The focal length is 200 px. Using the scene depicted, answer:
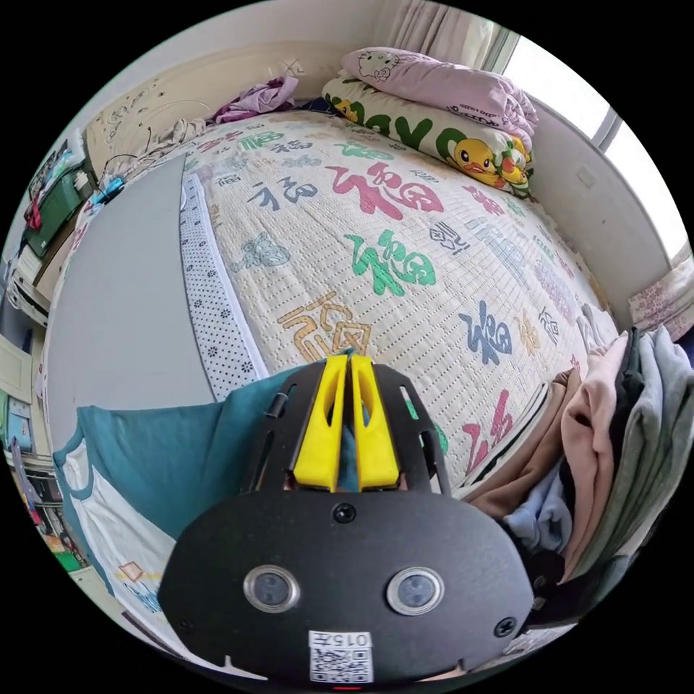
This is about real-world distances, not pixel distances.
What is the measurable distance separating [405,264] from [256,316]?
0.639 ft

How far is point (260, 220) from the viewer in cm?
24.6

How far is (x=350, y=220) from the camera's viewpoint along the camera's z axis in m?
0.265

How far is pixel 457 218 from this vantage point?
0.319 metres

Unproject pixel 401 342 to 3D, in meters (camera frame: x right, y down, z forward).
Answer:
(0.054, -0.011, 0.212)

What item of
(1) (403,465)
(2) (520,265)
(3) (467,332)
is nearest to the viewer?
(1) (403,465)

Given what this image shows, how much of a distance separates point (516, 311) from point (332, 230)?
311mm

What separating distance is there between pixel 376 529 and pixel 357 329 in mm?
183

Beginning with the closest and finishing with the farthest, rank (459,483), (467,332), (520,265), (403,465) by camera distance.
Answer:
(403,465), (459,483), (467,332), (520,265)

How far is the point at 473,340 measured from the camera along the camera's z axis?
0.743ft

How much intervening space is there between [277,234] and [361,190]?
19.2 cm

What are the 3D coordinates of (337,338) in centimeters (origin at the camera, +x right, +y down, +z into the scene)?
(-1.3, -1.4, 20.3)

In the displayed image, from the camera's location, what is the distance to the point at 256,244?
230mm

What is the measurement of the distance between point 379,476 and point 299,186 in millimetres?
422

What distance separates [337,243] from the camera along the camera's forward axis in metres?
0.246

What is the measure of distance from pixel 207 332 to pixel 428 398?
24.3cm

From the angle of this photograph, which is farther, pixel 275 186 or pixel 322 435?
pixel 275 186

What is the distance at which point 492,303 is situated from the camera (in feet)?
0.832

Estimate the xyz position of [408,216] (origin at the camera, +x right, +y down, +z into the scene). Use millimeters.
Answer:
(99, -231, 292)

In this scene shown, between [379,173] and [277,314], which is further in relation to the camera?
[379,173]

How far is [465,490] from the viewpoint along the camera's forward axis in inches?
6.46

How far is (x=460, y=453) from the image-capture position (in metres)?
0.183

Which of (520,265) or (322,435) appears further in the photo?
(520,265)
